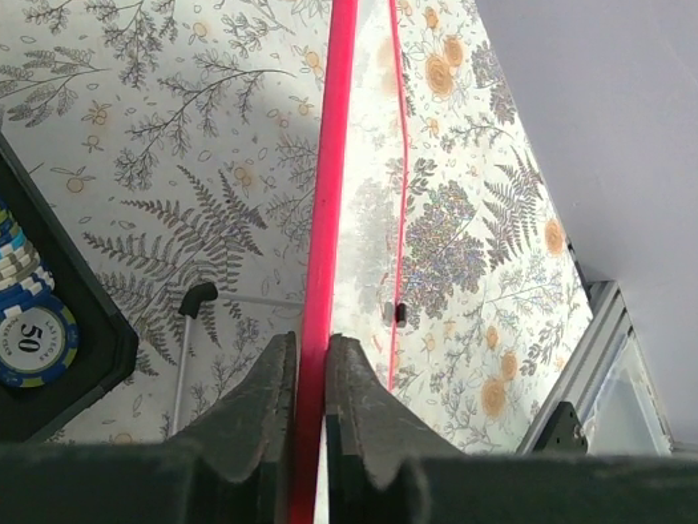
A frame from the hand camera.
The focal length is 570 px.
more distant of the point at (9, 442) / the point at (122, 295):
the point at (122, 295)
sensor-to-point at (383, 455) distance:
2.8 in
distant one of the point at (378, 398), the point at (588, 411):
the point at (588, 411)
